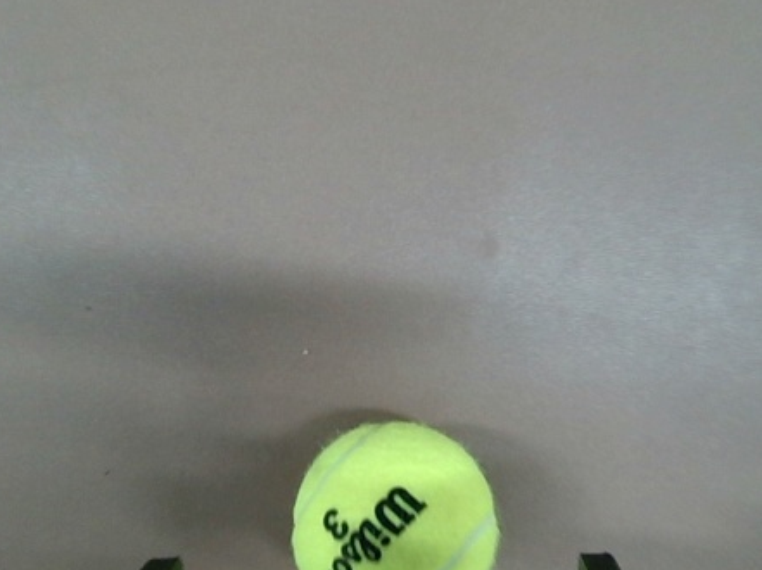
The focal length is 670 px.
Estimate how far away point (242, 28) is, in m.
0.25
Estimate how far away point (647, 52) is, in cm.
24.4
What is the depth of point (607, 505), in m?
0.25
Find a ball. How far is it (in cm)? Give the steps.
Location: (394, 513)
Edge pixels: (294, 529), (498, 529)
Size in the image = 498 − 294 = 204 px
True size ≈ 6.1 cm
Distance = focal length × true size / size in the image = 670 × 6.1 / 204 = 20.0 cm
